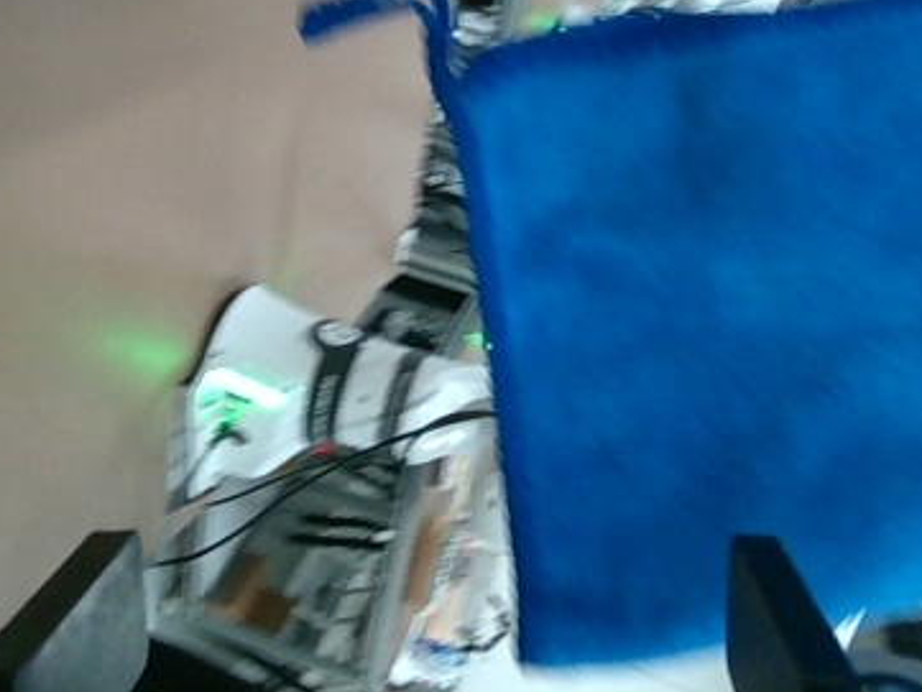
Query: You're trying to reach the bright blue towel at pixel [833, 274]. Move left or right?
Result: I'd say right.
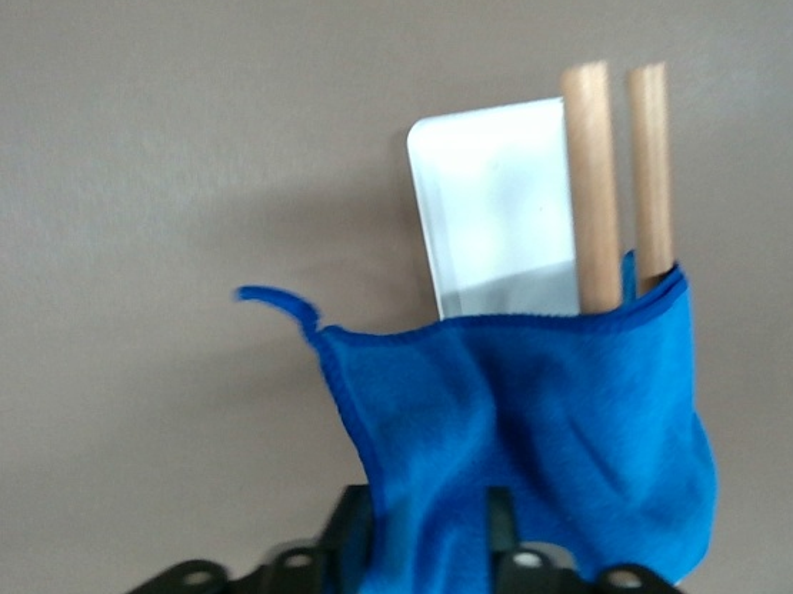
Query: You're trying to reach the bright blue towel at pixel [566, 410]. Move left or right?
Result: I'd say right.
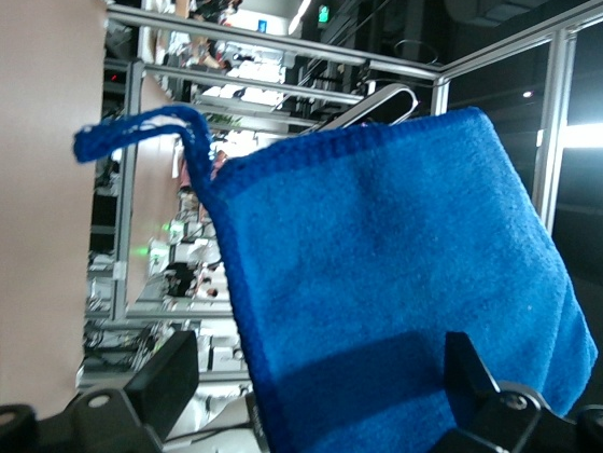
Query: You're trying to reach the towel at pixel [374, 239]. Move left or right?
Result: I'd say right.
